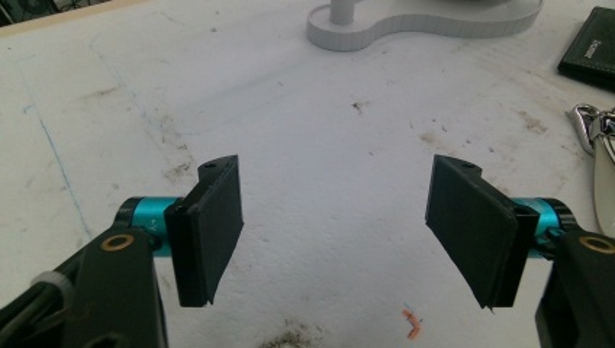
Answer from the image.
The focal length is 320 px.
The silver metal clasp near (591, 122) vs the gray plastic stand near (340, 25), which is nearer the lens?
the silver metal clasp

